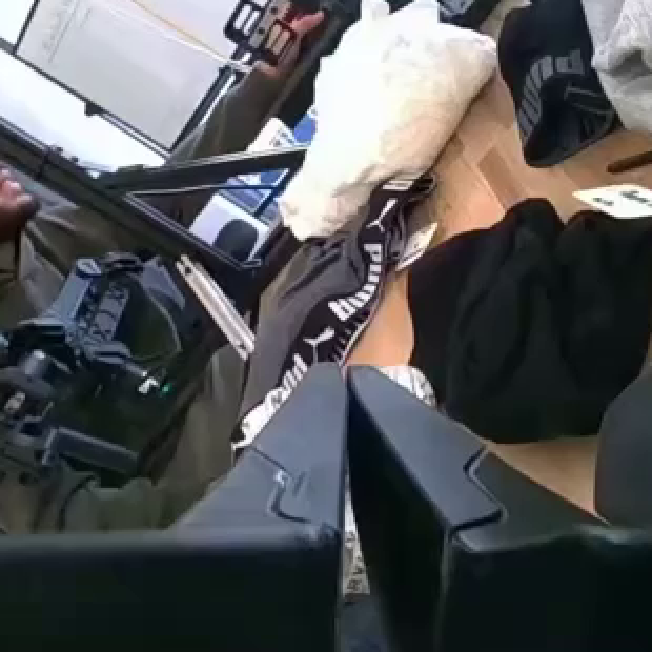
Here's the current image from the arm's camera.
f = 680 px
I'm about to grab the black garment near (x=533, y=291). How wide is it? roughly 121 millimetres
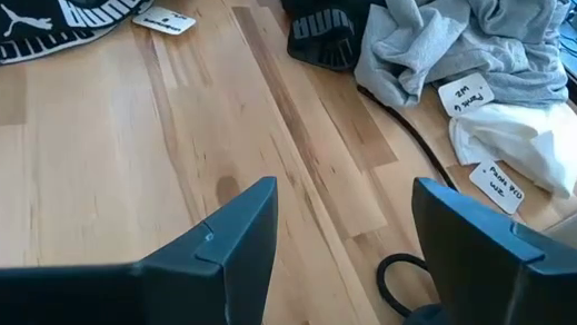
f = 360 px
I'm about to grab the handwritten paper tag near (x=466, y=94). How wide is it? roughly 34 millimetres
